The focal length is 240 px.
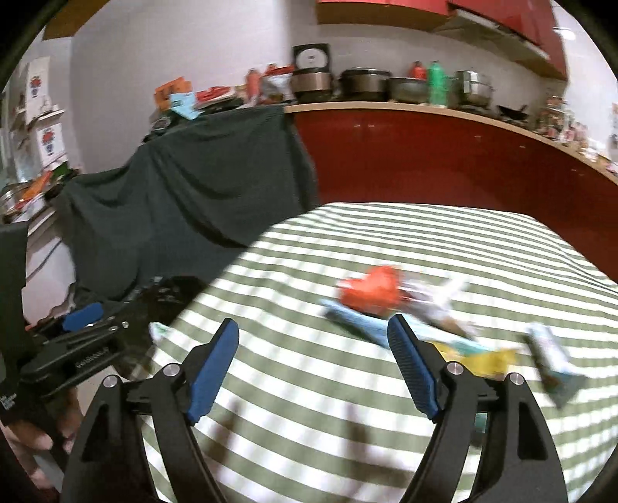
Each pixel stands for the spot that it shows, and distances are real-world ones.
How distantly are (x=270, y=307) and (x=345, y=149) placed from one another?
1.117 m

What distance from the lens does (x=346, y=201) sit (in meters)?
1.308

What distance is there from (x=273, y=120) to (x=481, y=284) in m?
1.189

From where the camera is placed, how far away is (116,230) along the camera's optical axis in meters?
1.069

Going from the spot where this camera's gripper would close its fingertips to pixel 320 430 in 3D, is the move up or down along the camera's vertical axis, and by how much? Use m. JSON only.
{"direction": "down", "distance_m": 0.084}

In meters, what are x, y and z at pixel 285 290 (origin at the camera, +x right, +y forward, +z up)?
(-0.029, 0.252, -0.032)

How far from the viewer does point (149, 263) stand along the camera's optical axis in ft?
3.950

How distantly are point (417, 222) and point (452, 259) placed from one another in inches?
5.42

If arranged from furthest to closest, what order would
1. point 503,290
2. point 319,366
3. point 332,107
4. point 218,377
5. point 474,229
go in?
point 332,107 > point 474,229 > point 503,290 > point 319,366 > point 218,377

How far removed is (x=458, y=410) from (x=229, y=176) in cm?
136.3

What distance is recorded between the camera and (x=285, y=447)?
0.128 m

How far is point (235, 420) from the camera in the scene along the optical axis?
143 millimetres

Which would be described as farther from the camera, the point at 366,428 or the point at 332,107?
the point at 332,107

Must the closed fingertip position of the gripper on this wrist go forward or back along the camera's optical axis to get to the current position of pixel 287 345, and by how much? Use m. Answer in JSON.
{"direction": "forward", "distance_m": 0.070}

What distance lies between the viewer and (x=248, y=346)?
0.196m

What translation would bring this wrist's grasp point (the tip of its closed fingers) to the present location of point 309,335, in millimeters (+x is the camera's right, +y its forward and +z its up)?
(-4, 77, -31)

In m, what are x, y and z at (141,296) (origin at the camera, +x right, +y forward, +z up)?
(-0.328, 0.366, -0.070)

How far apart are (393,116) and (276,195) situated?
767mm

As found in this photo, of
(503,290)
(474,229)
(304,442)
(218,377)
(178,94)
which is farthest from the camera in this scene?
(178,94)

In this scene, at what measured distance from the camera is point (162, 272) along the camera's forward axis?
125.0 cm

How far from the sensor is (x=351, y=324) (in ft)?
0.663

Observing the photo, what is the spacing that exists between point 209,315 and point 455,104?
1.860m

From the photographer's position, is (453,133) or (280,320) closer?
(280,320)

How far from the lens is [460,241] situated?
1.057 feet

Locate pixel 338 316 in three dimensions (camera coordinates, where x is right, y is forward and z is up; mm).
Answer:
(24, 221, -53)

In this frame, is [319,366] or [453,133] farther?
[453,133]

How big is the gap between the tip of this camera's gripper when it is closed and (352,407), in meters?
0.079
